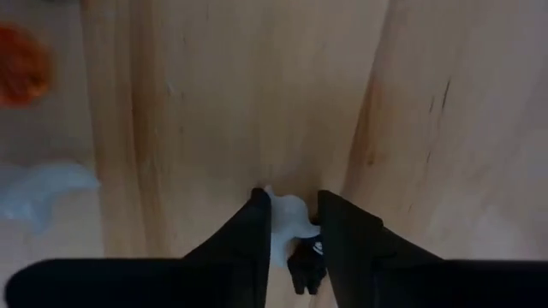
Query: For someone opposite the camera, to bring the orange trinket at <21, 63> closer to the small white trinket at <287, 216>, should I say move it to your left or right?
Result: Left.
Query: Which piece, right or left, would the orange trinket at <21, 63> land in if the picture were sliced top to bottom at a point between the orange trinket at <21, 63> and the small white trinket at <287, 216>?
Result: Left.
